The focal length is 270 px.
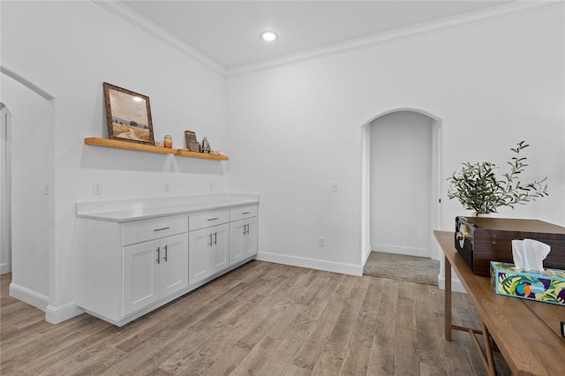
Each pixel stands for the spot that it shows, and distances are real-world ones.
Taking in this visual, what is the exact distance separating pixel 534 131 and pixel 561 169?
1.42 feet

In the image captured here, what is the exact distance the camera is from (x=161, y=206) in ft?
10.4

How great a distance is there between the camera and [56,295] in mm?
2316

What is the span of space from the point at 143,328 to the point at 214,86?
132 inches

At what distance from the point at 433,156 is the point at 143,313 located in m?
4.19

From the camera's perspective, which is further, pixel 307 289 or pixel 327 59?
pixel 327 59

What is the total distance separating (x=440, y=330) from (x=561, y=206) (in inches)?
70.6

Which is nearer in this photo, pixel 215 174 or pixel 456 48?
pixel 456 48

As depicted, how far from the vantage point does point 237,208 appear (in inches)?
144

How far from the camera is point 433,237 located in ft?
13.8

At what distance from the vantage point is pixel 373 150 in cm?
464

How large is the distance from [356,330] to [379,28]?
329cm

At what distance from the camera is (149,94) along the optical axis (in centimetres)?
313

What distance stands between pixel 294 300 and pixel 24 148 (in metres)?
3.11

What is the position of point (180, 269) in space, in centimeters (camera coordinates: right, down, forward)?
(-103, 83, 273)

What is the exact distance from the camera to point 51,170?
7.61 feet

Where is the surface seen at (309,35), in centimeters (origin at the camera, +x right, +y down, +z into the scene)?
(34, -190, 336)

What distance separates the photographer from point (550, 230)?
124 cm

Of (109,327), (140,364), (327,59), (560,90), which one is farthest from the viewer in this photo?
(327,59)

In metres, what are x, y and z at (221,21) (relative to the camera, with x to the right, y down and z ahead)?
(-0.70, -1.89, 3.06)

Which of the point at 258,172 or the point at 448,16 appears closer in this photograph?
the point at 448,16

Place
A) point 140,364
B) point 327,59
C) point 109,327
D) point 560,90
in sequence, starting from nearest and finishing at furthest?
point 140,364
point 109,327
point 560,90
point 327,59

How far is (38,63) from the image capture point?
2.21 meters
